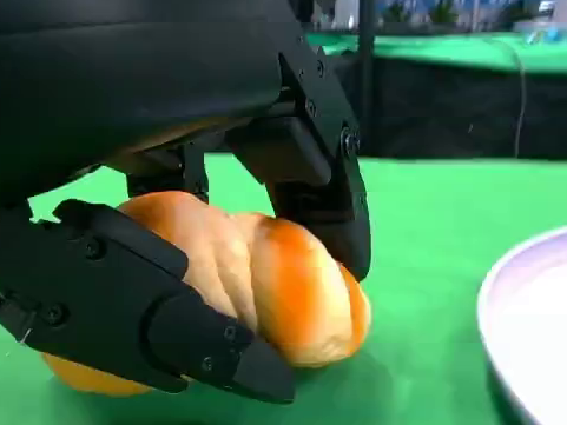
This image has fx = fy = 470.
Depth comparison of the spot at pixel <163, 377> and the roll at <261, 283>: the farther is the roll at <261, 283>.
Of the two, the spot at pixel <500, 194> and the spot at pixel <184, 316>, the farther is the spot at pixel <500, 194>.
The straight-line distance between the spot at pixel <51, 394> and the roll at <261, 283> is 0.09 m.
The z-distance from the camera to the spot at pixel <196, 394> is 0.16 m.
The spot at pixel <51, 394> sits 0.16 m from the camera.
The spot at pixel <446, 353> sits 0.17 m from the camera.
